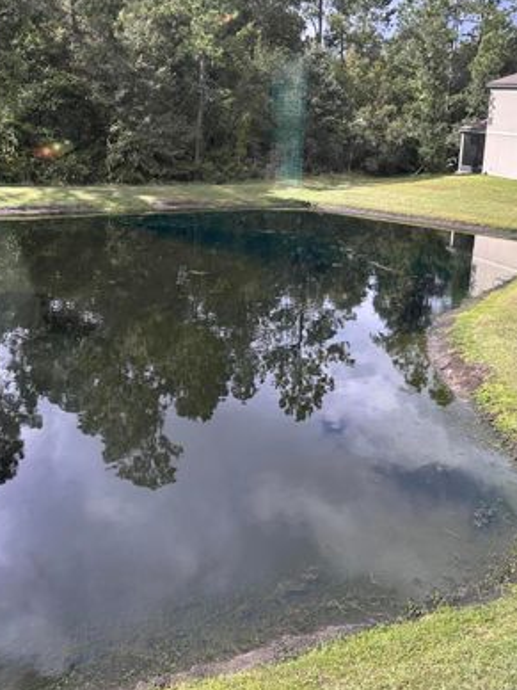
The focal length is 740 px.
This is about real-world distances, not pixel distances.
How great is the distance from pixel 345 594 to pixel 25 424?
4859 millimetres

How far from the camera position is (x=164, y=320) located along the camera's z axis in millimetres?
13474

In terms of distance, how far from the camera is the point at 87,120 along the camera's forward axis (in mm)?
28500

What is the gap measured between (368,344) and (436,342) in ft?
3.70

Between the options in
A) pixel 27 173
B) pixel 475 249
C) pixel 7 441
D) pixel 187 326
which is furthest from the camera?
pixel 27 173

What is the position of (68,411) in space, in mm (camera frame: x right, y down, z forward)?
(-2498, 865, 9754)

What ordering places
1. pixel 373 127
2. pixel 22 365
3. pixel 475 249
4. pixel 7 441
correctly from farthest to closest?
pixel 373 127, pixel 475 249, pixel 22 365, pixel 7 441

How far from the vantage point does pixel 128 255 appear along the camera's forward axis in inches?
731

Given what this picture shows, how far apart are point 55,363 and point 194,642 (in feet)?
21.0

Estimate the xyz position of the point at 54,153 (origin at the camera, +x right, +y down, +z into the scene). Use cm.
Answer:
(-770, -719, 2708)

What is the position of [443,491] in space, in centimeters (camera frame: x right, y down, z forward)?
(189, 148, 803)

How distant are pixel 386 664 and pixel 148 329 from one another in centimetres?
852

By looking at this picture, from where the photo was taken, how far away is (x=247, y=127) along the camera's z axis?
3116 centimetres

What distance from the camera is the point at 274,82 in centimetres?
3210

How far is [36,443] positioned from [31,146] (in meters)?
21.1

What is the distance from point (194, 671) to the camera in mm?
5374

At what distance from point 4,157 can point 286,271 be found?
1394 centimetres

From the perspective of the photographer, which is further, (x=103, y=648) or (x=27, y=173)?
(x=27, y=173)

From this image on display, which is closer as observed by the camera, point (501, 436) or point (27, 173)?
point (501, 436)

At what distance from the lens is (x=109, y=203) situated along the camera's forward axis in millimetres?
24576

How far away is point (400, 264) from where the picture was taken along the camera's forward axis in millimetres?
19091

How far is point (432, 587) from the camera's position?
6.40 m

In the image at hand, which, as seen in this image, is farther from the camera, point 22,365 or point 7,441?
point 22,365
